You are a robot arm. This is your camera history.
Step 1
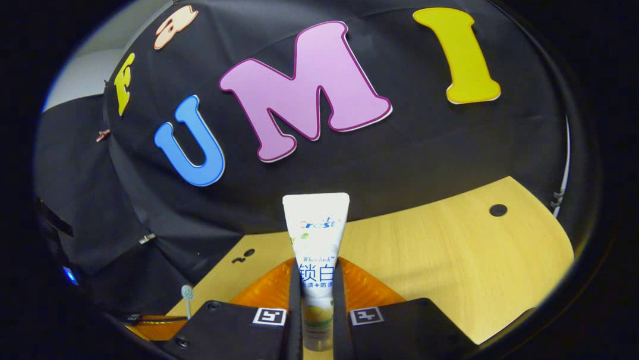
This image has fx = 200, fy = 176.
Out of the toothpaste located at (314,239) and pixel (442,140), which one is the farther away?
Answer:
Pixel (442,140)
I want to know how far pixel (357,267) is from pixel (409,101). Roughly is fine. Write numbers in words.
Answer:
Fifteen inches
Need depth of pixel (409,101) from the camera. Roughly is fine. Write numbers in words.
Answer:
Fourteen inches
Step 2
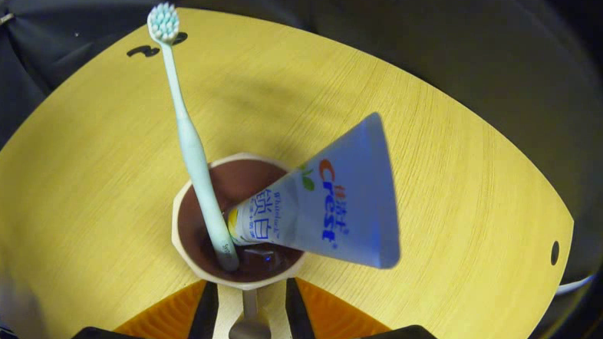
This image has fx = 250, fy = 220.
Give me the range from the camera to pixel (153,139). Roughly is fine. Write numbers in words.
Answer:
Ten inches
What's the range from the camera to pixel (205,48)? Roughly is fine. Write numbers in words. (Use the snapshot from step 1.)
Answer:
Thirteen inches
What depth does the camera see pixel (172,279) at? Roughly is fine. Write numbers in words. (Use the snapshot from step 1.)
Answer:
Twenty-seven inches
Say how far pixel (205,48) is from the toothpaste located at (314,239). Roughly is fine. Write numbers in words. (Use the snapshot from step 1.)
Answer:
Twenty-three inches
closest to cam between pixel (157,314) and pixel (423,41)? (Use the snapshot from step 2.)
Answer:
Pixel (157,314)
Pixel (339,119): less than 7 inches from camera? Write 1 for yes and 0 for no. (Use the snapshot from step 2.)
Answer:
0
